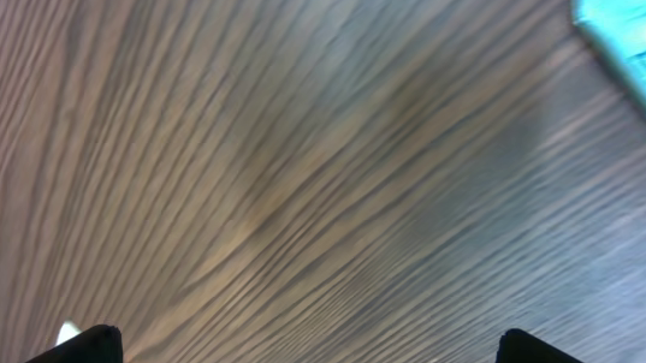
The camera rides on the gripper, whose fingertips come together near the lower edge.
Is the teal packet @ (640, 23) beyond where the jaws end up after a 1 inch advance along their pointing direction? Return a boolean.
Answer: True
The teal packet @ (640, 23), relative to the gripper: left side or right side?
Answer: right
